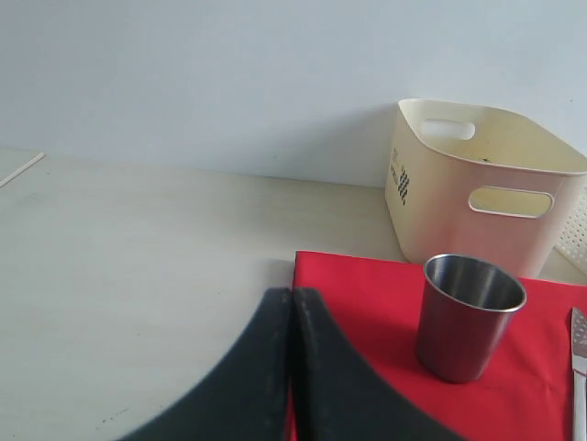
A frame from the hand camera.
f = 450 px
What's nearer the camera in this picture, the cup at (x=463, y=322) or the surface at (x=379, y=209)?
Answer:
the cup at (x=463, y=322)
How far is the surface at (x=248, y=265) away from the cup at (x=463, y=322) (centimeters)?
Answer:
24 centimeters
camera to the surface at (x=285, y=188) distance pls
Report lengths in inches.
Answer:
27 inches
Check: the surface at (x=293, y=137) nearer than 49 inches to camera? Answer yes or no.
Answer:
yes
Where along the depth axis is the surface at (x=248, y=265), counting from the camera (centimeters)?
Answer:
49 centimeters
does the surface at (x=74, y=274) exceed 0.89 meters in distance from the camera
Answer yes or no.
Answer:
no
